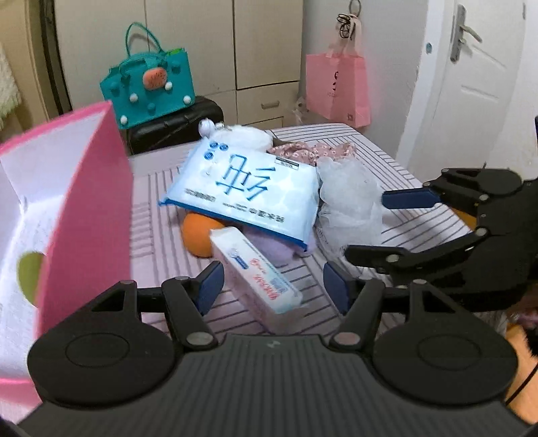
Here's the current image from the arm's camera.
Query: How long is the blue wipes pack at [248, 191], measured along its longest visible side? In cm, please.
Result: 12.2 centimetres
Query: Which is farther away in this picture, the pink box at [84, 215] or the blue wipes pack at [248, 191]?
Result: the blue wipes pack
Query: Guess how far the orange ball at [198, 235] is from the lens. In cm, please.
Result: 19.7 centimetres
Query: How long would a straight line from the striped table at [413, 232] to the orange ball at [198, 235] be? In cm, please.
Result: 22.0 centimetres
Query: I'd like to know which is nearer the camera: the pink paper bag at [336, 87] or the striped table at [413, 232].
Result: the striped table
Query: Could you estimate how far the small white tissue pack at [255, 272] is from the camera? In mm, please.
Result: 159 millimetres
